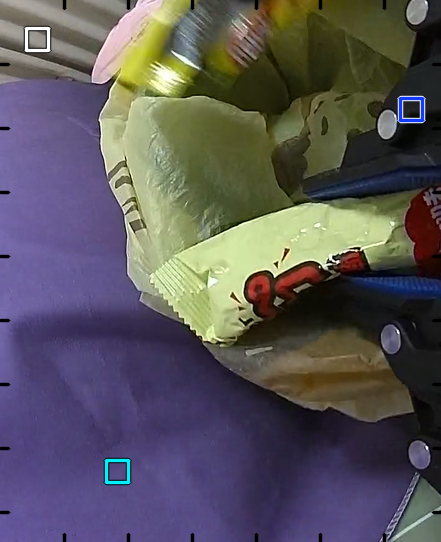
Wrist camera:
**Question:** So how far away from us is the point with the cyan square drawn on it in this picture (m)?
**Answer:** 0.155

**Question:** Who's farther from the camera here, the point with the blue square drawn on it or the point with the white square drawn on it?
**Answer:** point with the white square drawn on it

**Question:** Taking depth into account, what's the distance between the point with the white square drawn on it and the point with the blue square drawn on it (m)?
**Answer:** 1.538

